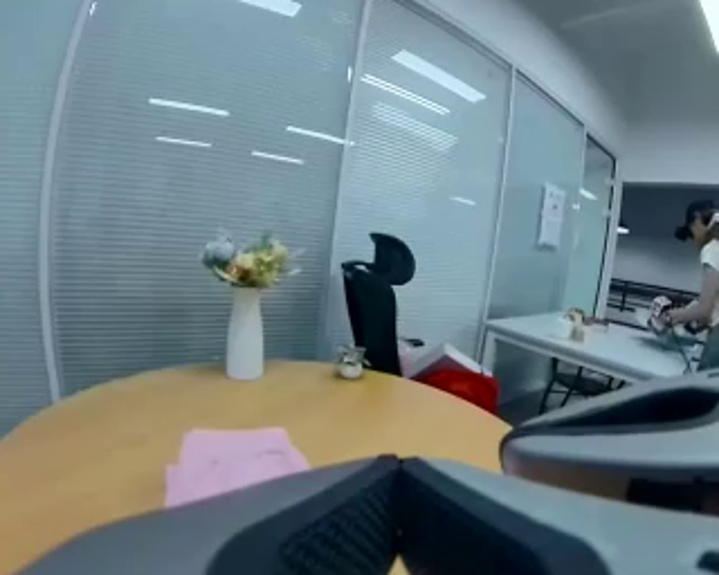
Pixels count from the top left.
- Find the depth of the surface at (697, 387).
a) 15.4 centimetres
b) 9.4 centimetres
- b
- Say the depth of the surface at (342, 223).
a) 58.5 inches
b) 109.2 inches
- a
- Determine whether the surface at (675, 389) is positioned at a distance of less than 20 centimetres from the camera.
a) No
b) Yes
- b
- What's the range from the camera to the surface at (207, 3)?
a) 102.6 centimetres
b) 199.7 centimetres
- a
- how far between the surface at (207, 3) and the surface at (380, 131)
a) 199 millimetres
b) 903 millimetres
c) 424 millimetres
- b
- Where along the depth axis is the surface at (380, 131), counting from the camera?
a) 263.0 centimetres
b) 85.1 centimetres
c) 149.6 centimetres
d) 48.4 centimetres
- c
